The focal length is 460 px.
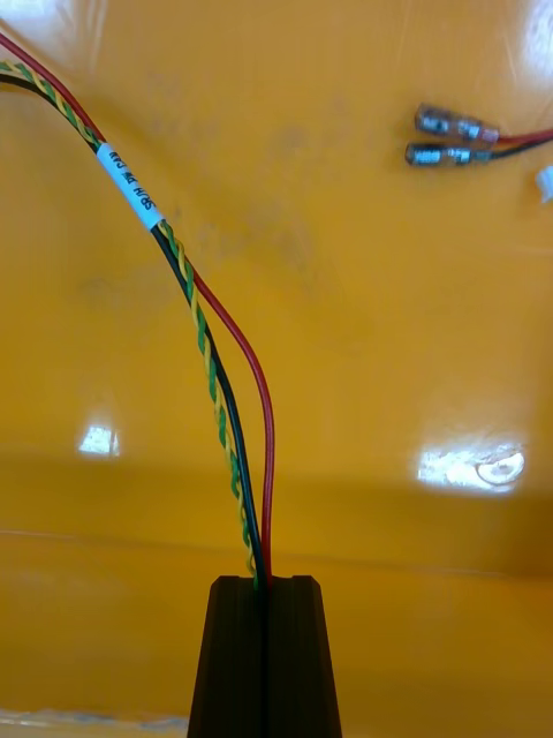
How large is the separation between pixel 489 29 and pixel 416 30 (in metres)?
0.02

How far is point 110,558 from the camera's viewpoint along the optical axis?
184mm

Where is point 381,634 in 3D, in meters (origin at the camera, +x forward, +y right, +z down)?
(0.163, 0.042, 0.096)

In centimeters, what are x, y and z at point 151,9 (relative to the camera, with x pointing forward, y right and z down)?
(11.4, -2.9, -9.1)

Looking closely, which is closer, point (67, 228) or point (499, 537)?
point (67, 228)

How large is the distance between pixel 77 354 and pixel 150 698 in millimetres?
112

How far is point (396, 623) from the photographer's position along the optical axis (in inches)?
6.60

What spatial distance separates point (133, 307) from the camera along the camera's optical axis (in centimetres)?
14.6

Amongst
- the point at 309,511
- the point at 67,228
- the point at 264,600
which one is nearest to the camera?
the point at 264,600

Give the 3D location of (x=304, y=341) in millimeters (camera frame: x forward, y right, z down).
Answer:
(150, 12, -9)

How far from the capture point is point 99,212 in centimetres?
13.5

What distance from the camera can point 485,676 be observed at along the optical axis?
0.15 meters

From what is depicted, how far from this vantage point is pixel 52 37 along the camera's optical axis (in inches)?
4.61

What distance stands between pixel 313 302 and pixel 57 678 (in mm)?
144

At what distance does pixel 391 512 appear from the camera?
0.18 metres

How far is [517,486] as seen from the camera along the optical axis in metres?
0.17

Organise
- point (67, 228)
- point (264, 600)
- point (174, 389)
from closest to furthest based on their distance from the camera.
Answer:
1. point (264, 600)
2. point (67, 228)
3. point (174, 389)

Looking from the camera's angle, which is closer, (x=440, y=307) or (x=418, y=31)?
(x=418, y=31)

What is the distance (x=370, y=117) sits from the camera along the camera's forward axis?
0.402 feet

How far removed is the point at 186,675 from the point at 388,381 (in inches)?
4.64

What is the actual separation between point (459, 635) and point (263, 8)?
20.8cm
